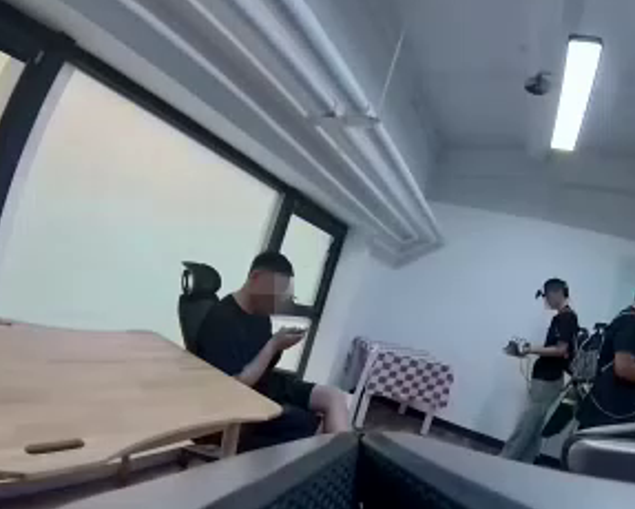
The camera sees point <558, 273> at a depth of 289 cm.
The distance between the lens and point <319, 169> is 220 cm.
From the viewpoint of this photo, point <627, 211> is 265 cm away.
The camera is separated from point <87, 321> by 140 cm.
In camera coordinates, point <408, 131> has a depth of 306 cm.
